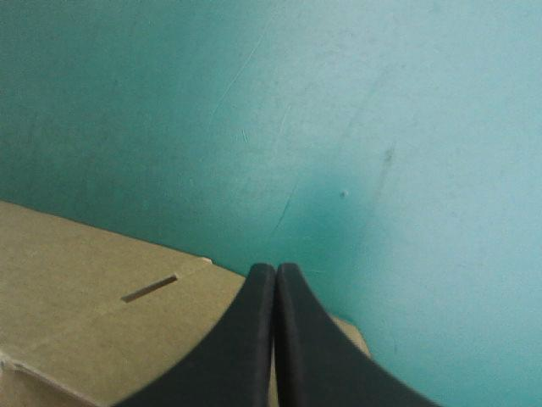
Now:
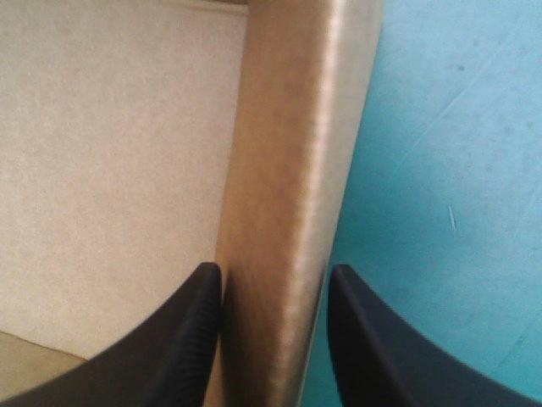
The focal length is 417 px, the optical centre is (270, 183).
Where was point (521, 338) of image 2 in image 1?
[291, 205]
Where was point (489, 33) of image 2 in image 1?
[255, 40]
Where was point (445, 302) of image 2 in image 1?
[250, 189]
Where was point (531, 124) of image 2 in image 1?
[280, 85]
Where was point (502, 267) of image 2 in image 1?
[276, 164]
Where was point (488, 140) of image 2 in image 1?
[261, 95]
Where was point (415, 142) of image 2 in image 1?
[225, 99]
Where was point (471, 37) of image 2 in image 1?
[246, 42]
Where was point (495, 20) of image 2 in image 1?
[257, 33]
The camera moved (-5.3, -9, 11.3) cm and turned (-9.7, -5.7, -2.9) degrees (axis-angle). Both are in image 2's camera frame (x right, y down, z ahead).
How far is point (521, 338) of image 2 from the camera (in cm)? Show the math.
In image 1: (291, 205)
Lens distortion: small
Corrected for the turn = (291, 205) rotated by (9.7, 5.7, 2.9) degrees = (334, 136)
Shift in y = 136 - 338 = -202 px
Pixels from centre = 136 - 183 = -47 px
Depth = (focal length * move down - pixels from centre * move ahead) / shift = (417 * (-9) - (-47) * 11.3) / (-202) = (-3753 - (-531.1)) / (-202) = -3221.9 / (-202) = 16.0 cm
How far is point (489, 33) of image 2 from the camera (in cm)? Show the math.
In image 1: (255, 40)
Lens distortion: small
Corrected for the turn = (255, 40) rotated by (9.7, 5.7, 2.9) degrees = (307, -45)
Shift in x = 307 - 489 = -182 px
Pixels from centre = 307 - 270 = 37 px
Depth = (focal length * move right - pixels from centre * move ahead) / shift = (417 * (-5.3) - 37 * 11.3) / (-182) = (-2210.1 - 418.1) / (-182) = -2628.2 / (-182) = 14.4 cm
